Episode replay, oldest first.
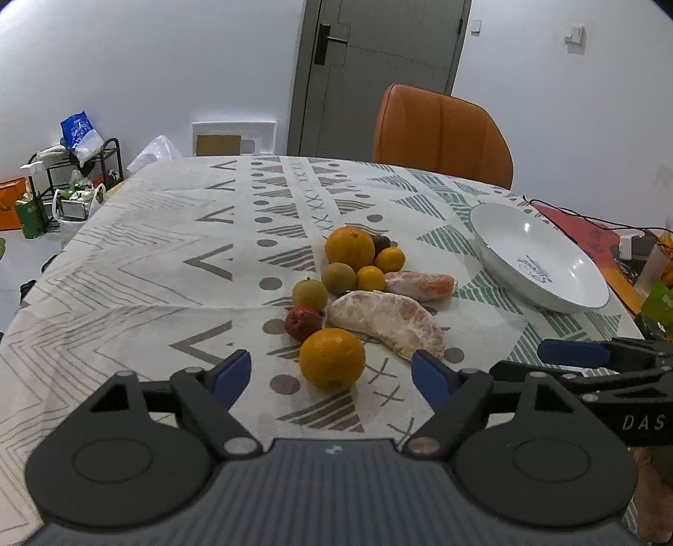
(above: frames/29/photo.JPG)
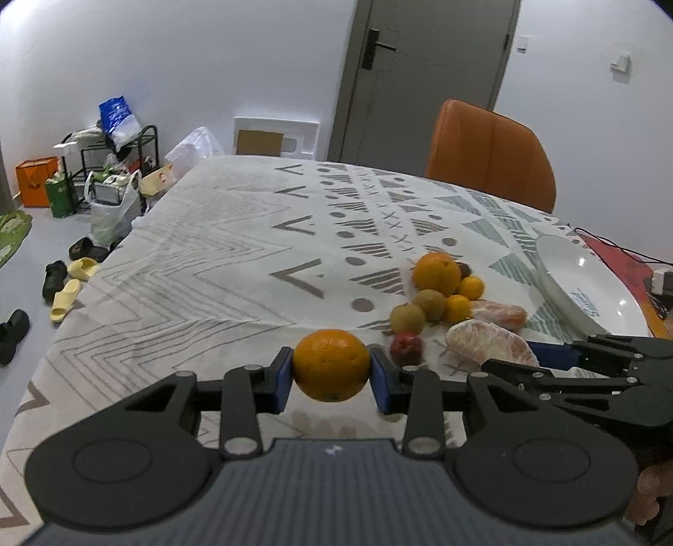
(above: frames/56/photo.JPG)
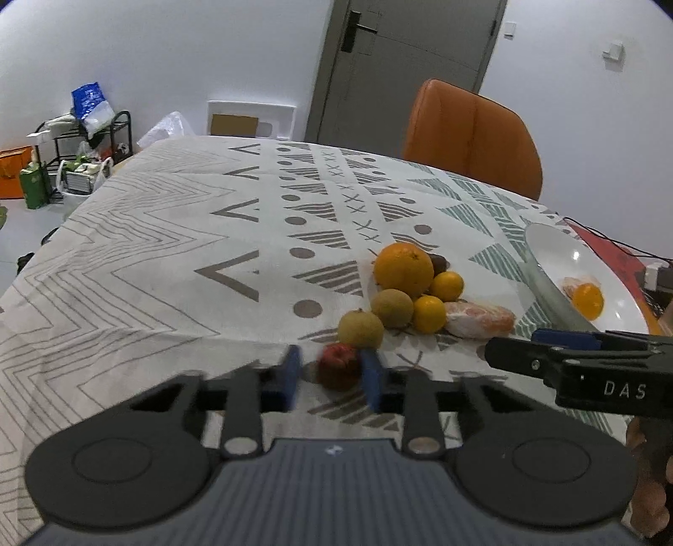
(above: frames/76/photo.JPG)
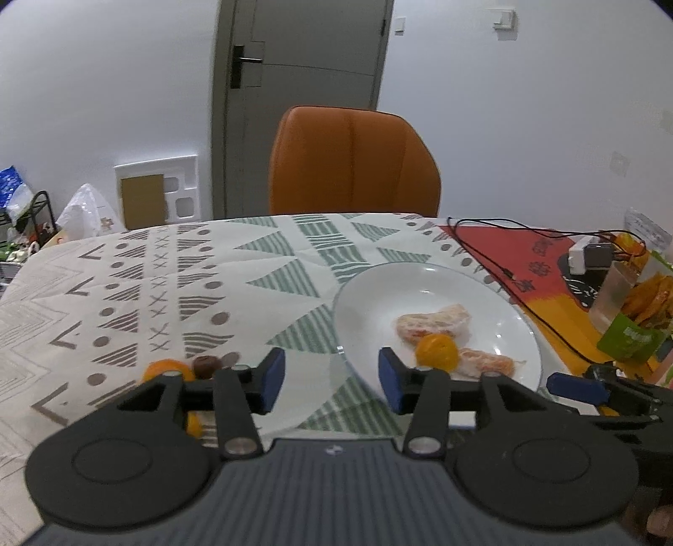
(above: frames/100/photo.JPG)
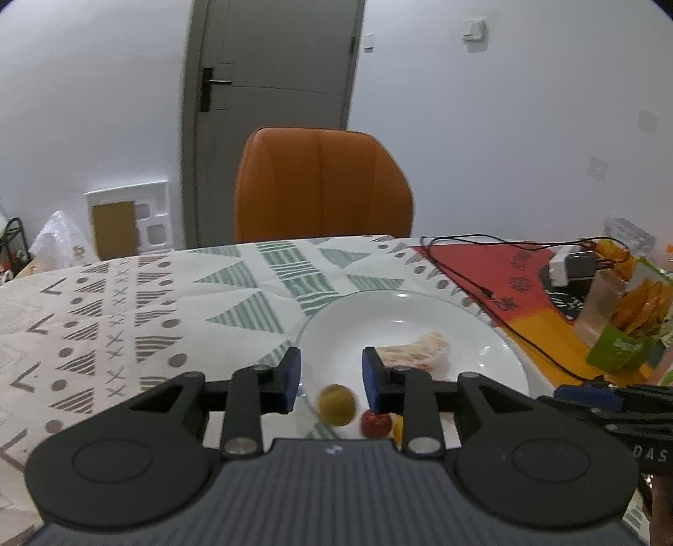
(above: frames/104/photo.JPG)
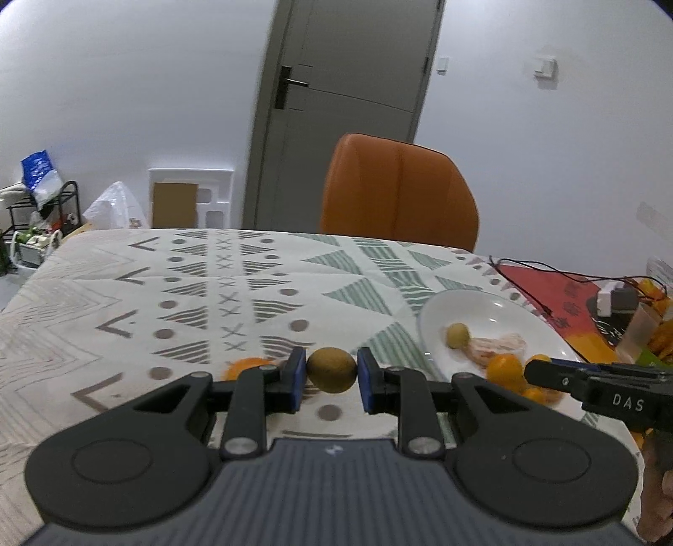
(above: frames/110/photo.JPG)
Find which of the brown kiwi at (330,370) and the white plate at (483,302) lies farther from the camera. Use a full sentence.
Of the brown kiwi at (330,370) and the white plate at (483,302), the camera is farther from the white plate.
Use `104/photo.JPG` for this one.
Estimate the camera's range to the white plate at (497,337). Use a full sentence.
The scene depth at the white plate at (497,337) is 11.2 in.
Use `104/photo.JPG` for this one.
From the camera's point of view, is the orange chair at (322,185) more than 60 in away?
No
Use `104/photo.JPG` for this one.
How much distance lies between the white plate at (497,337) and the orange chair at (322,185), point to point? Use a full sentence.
The vector from the white plate at (497,337) to the orange chair at (322,185) has a length of 23.3 in.
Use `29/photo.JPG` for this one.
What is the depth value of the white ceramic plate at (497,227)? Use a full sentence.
From where the picture was taken, the white ceramic plate at (497,227) is about 14.6 in away.
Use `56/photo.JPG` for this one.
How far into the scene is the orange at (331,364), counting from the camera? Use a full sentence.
Measured from the camera, the orange at (331,364) is 5.1 in away.
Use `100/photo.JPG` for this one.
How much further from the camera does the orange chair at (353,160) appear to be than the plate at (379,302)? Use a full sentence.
The orange chair at (353,160) is farther from the camera than the plate at (379,302) by 17.5 in.
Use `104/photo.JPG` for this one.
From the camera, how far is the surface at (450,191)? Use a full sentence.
The image puts the surface at (450,191) at a depth of 41.4 in.
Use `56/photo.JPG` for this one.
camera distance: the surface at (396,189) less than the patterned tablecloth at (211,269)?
No
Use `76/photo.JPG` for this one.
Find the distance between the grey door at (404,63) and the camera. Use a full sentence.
The grey door at (404,63) appears at a camera distance of 51.5 in.
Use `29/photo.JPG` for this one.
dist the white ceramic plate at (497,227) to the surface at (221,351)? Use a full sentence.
As the crow flies, the white ceramic plate at (497,227) to the surface at (221,351) is 14.2 in.
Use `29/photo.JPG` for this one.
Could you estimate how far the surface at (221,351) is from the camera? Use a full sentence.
The scene depth at the surface at (221,351) is 7.6 in.
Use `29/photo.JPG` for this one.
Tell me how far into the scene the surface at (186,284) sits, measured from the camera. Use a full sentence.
The surface at (186,284) lies at roughly 9.1 in from the camera.
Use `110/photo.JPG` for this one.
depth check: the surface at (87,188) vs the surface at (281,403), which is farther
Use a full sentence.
Of the surface at (87,188) and the surface at (281,403), the camera is farther from the surface at (87,188).
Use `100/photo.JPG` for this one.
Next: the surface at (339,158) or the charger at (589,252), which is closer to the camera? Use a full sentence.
Of the charger at (589,252) and the surface at (339,158), the one nearer the lens is the charger at (589,252).
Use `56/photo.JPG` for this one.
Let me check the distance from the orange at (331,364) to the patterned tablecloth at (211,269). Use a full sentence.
The Euclidean distance from the orange at (331,364) to the patterned tablecloth at (211,269) measures 6.4 in.
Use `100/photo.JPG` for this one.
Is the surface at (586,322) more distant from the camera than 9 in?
Yes
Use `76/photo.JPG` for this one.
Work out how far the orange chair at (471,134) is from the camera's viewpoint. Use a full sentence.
By my estimate, the orange chair at (471,134) is 27.9 in from the camera.
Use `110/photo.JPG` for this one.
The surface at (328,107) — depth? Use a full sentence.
Seen from the camera, the surface at (328,107) lies at a depth of 57.2 in.
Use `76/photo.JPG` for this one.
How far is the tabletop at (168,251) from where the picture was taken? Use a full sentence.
The image puts the tabletop at (168,251) at a depth of 8.1 in.
